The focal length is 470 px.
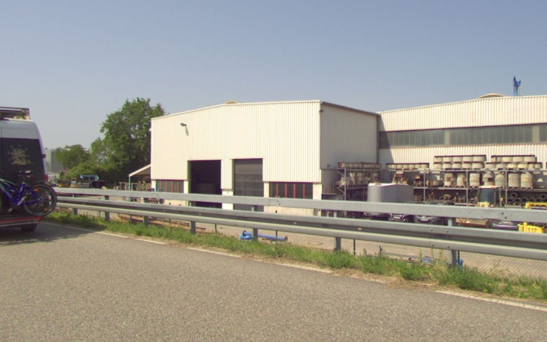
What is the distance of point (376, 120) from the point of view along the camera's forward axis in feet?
135

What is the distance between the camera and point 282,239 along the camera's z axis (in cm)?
1924

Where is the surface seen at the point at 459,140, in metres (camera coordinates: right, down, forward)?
(14.74, -2.31, 36.72)

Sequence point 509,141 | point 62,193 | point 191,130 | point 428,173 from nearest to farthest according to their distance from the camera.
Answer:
point 62,193
point 509,141
point 428,173
point 191,130

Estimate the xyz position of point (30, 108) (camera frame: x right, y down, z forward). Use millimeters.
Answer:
(-5219, -1320, 10459)

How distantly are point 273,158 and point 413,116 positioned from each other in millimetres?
12440

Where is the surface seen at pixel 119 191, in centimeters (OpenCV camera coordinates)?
(-403, 51, 1267)

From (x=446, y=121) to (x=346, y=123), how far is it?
8.11 meters

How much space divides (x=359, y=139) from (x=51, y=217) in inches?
1262

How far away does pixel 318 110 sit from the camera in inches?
1361

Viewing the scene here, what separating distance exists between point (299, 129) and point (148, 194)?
2477cm

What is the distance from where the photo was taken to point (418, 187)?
3746 centimetres

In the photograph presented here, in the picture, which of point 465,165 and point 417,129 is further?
point 417,129

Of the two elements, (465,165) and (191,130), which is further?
(191,130)

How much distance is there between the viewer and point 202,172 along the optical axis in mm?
52613

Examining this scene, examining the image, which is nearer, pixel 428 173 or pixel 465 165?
pixel 465 165

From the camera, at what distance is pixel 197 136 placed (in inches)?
1698

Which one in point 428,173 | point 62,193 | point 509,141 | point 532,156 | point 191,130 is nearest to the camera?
point 62,193

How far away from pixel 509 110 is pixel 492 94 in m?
2.38

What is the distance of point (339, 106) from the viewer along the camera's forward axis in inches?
1423

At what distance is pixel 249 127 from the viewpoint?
1537 inches

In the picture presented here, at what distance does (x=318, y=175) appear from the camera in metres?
34.6

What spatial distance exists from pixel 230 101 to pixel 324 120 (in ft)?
34.0
